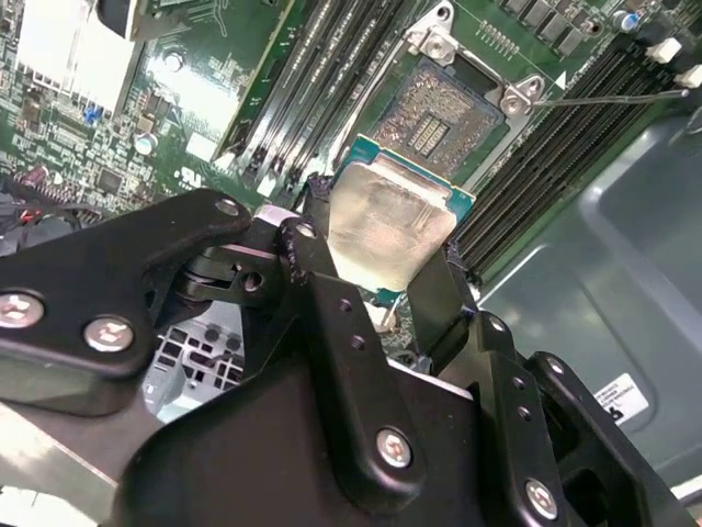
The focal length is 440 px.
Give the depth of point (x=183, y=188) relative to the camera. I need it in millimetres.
239 mm

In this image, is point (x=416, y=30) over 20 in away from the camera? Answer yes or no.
no

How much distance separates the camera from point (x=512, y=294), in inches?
9.9 in

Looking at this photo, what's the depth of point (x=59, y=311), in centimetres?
5.9 cm

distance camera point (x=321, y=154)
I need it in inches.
8.9 in

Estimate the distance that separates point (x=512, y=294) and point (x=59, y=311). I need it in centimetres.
23.6 cm

